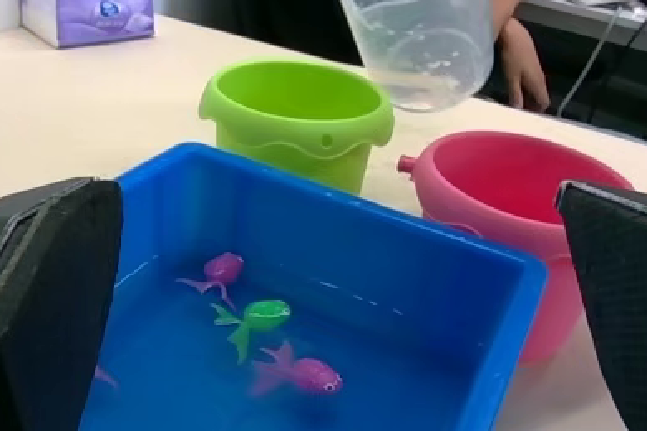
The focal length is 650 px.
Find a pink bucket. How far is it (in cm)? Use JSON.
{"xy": [490, 184], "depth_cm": 37.3}
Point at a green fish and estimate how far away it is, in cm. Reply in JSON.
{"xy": [264, 317], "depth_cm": 31.6}
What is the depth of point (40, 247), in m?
0.067
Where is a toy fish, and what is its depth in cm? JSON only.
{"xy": [219, 269], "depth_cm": 34.0}
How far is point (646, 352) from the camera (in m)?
0.074
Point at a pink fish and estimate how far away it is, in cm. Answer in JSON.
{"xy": [309, 375], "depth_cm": 29.3}
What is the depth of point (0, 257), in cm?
6.5
